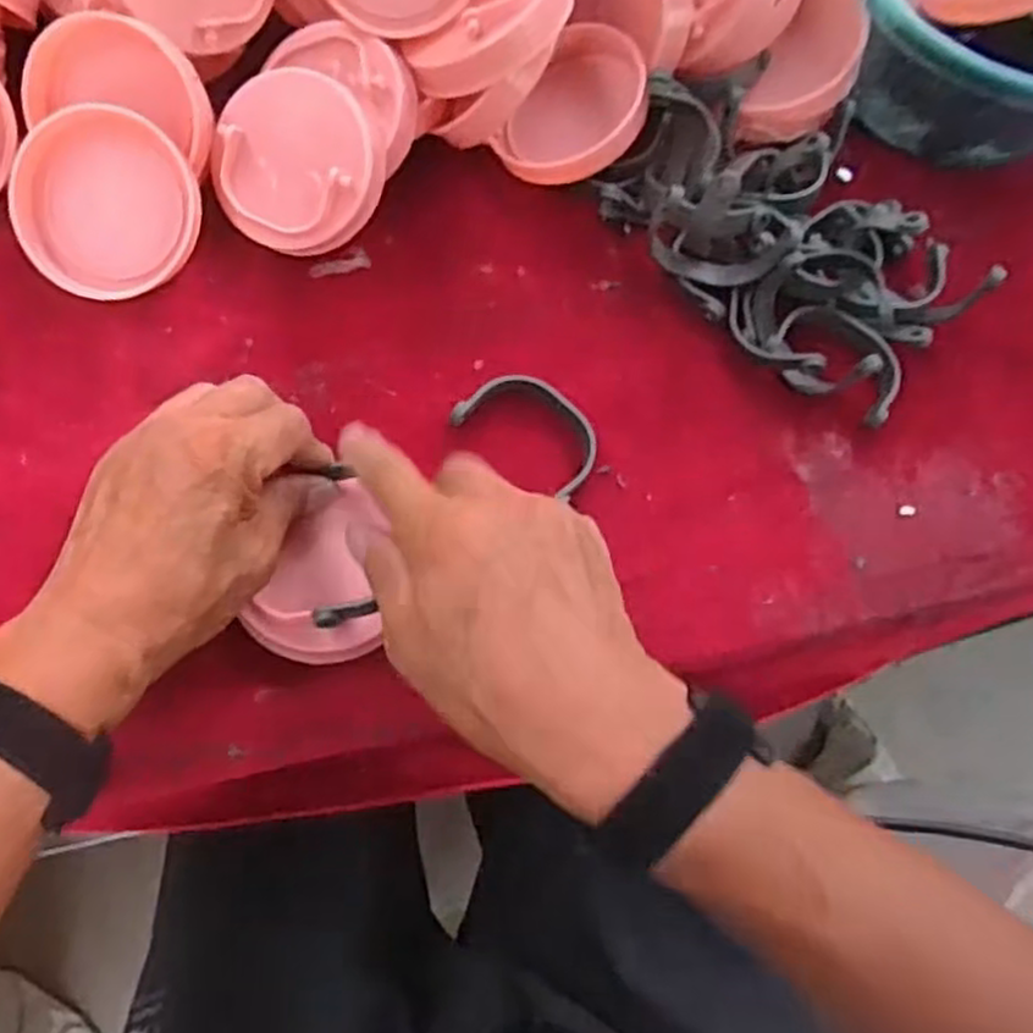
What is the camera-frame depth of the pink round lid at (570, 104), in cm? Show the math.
Opposite edges: (625, 34), (528, 183)
Real size across the view ~ 10.3 cm
Size in the image = sqrt((625 - 528)**2 + (183 - 34)**2) = 178 px
Focal length ~ 880 px
Distance from the camera = focal length * real size / size in the image = 880 * 10.3 / 178 = 50.9 cm
